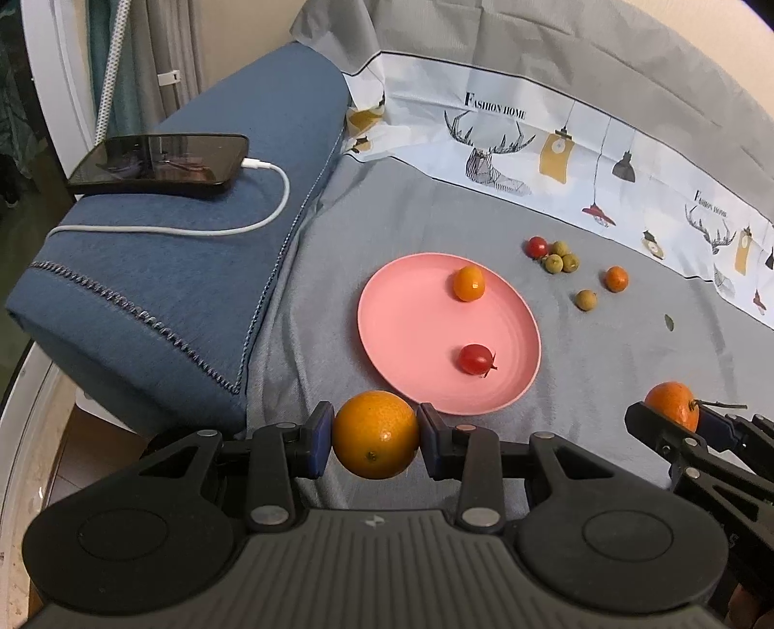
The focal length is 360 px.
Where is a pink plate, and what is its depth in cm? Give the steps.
Position in the image: (415, 328)
Opposite edges: (360, 296), (537, 370)
Apparent size = √((537 − 360)² + (370 − 296)²) = 192 px
Real size ≈ 19.7 cm
Distance = focal length × real size / apparent size = 360 × 19.7 / 192 = 36.9 cm
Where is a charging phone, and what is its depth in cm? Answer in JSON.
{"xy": [184, 164], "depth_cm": 23.3}
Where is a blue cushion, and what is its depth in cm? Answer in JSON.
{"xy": [151, 321], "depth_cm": 19.0}
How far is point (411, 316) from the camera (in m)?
0.379
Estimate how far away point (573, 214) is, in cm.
55.3
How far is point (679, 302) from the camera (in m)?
0.472
